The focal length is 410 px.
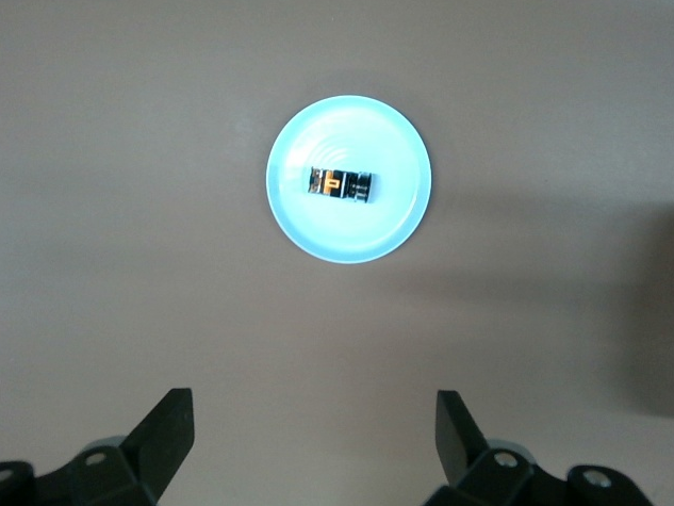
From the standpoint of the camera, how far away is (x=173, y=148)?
1.625 feet

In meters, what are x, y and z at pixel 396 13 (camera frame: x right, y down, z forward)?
(0.064, -0.255, 0.438)

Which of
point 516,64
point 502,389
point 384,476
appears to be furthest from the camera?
point 384,476

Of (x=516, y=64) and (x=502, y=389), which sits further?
(x=502, y=389)

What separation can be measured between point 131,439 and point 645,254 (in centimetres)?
53.1

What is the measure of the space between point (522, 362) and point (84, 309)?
57.0 cm

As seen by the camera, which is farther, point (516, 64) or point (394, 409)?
point (394, 409)

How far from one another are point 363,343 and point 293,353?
0.092 metres

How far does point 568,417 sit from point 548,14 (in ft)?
1.516

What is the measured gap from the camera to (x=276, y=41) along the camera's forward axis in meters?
0.458

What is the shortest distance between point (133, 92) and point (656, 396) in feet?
2.365

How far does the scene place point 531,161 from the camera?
451 mm

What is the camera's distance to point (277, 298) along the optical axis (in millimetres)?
517

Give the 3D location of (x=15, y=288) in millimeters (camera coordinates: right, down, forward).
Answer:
(-436, 48, 558)

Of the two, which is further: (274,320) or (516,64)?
(274,320)

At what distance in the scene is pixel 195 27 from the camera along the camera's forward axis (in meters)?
0.465

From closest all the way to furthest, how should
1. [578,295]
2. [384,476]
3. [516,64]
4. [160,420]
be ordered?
[160,420] → [516,64] → [578,295] → [384,476]

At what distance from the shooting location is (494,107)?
445 mm

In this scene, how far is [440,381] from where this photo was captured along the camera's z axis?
0.514 metres

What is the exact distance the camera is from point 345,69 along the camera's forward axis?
456mm

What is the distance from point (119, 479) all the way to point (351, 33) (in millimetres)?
462

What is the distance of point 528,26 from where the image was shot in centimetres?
42.6

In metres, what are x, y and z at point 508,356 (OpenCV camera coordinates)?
(0.209, 0.126, 0.497)
